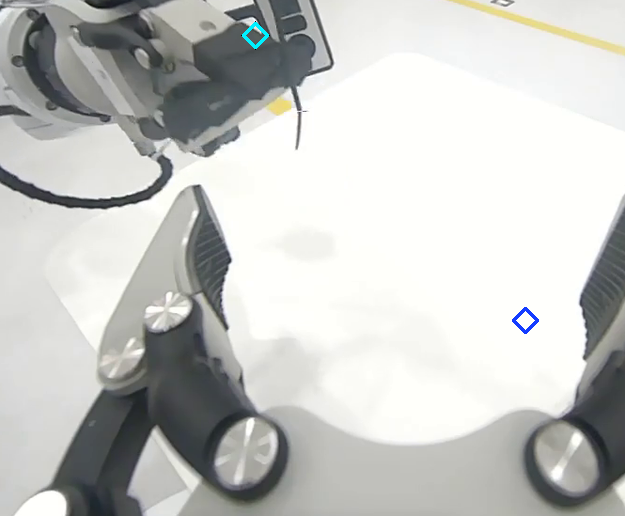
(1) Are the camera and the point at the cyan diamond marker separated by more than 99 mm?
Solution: Yep
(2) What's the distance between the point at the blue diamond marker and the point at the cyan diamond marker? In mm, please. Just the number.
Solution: 337
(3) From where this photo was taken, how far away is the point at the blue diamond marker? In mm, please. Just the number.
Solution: 367
